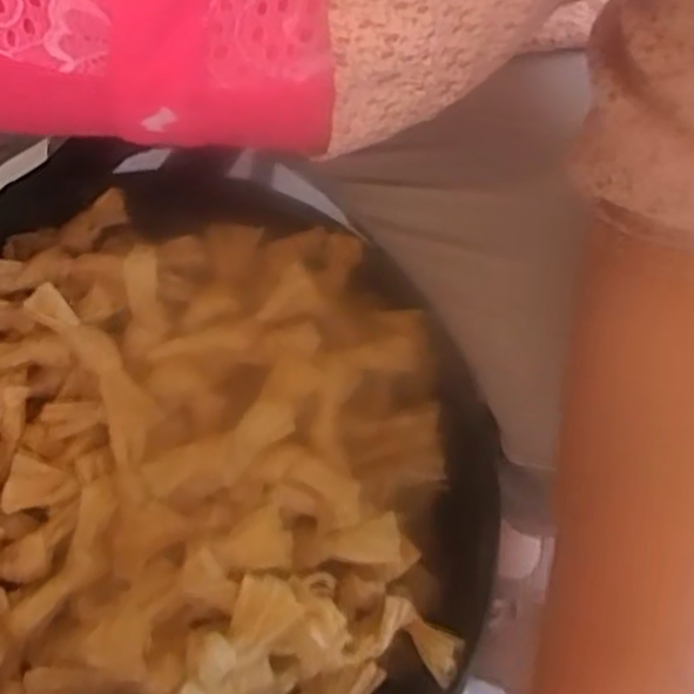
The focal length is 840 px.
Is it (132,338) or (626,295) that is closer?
(626,295)

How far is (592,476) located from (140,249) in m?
0.210

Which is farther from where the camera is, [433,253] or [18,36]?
[433,253]

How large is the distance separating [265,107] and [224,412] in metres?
0.189

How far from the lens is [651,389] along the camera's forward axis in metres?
0.276

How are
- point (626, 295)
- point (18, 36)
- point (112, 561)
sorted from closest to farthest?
point (18, 36)
point (626, 295)
point (112, 561)

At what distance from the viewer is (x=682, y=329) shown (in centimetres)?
27.5

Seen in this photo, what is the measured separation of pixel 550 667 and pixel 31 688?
0.220 metres

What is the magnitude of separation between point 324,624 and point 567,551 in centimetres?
12.0

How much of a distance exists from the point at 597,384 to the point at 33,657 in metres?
0.270

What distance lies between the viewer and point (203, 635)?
1.139 feet

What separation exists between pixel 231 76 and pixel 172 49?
0.73 inches

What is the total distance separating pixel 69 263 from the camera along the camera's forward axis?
0.388 m

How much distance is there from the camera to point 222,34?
0.214 meters

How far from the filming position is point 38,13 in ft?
0.667

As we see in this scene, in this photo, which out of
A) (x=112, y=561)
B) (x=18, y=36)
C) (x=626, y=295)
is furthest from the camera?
(x=112, y=561)

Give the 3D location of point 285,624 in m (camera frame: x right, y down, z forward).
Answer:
(-0.026, 0.104, 0.348)

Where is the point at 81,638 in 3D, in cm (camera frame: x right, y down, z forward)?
(-11.9, 12.6, 38.5)

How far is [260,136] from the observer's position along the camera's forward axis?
24.9 centimetres

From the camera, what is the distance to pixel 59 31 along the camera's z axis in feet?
0.686

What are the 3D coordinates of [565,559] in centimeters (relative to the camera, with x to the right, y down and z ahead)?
(6.2, 6.0, 27.8)

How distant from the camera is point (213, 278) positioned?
40.6 centimetres
